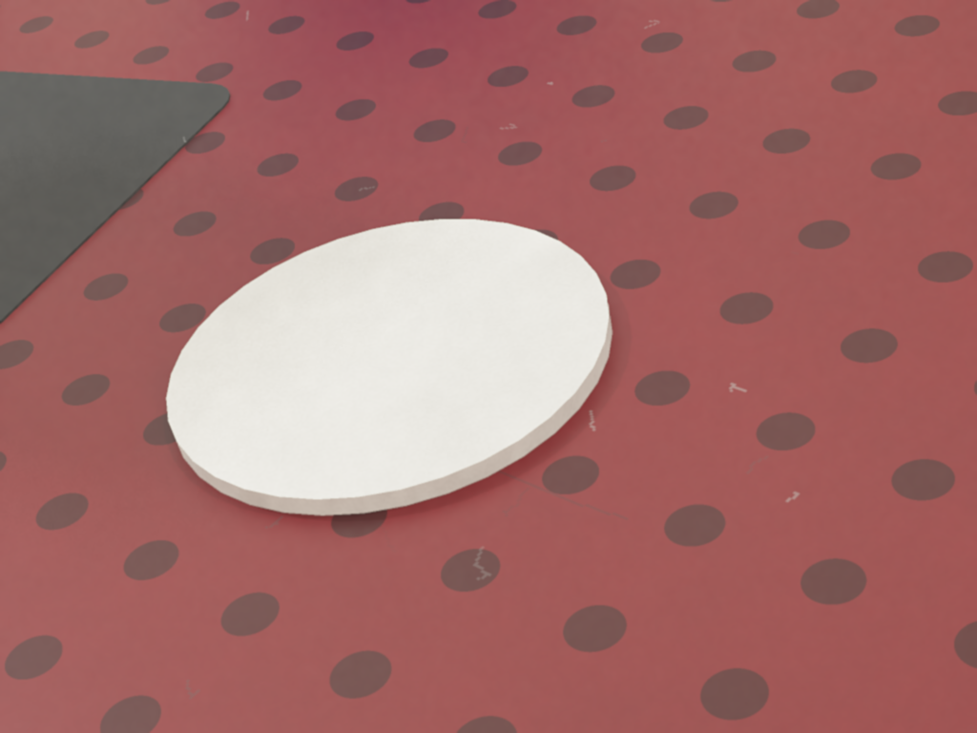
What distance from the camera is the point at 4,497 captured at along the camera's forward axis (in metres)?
0.36

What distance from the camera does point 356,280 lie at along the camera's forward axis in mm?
387

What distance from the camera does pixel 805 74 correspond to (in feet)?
1.39

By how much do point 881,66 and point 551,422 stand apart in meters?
0.14

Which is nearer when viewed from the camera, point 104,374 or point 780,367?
point 780,367

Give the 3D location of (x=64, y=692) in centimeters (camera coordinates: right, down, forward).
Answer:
(-7.3, 5.6, 31.0)

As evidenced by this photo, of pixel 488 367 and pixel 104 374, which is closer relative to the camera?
pixel 488 367

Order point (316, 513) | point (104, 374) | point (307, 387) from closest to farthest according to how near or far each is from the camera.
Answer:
point (316, 513) → point (307, 387) → point (104, 374)

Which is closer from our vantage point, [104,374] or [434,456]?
[434,456]

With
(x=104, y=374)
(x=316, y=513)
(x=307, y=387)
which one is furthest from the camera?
(x=104, y=374)

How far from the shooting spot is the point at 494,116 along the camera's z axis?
0.44 meters

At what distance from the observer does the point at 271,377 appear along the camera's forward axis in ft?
1.20

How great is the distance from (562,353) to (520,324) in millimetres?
15

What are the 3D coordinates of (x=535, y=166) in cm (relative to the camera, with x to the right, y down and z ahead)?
(1.1, -4.6, 41.7)

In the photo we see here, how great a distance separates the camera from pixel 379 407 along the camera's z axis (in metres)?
0.35

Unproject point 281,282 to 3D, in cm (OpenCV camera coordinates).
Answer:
(-4.5, -1.8, 39.2)

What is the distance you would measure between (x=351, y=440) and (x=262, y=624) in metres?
0.04

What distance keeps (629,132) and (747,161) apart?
3.4cm

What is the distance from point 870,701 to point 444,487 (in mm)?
92

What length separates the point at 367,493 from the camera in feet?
1.08

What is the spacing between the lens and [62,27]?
539 mm

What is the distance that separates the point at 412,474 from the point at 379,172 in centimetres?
12.0

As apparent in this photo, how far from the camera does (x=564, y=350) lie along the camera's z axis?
351 mm
